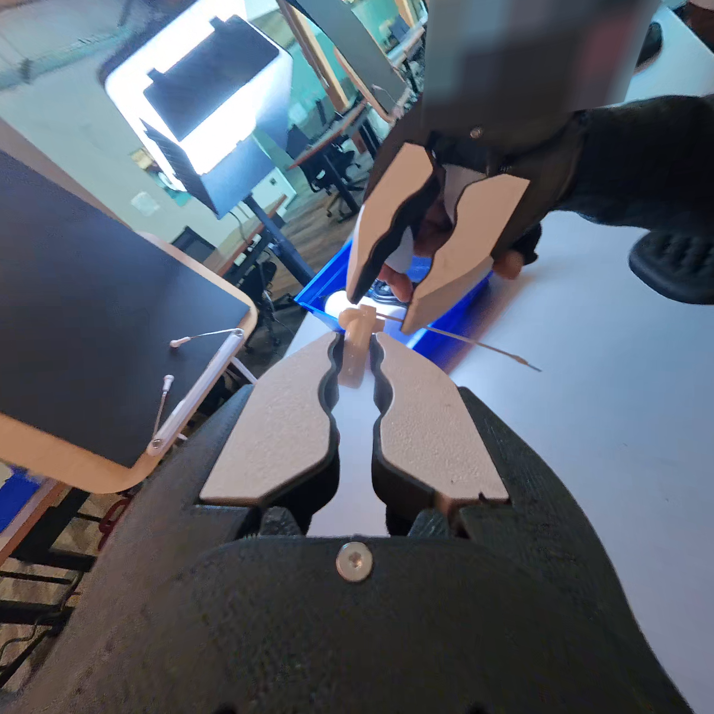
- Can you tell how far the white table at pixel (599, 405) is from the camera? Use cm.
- In this image, the depth of the white table at pixel (599, 405) is roughly 27.9 cm.
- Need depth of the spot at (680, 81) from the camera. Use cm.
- Measured from the camera, the spot at (680, 81) is 49.6 cm away.
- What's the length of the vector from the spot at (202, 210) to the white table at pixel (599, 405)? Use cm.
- As the crow flies, the spot at (202, 210) to the white table at pixel (599, 405) is 571.0 cm.
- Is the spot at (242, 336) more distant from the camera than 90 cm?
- No
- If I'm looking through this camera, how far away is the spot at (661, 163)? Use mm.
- Relative to the camera, the spot at (661, 163) sits at a depth of 207 mm.
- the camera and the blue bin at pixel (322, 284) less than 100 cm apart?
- Yes
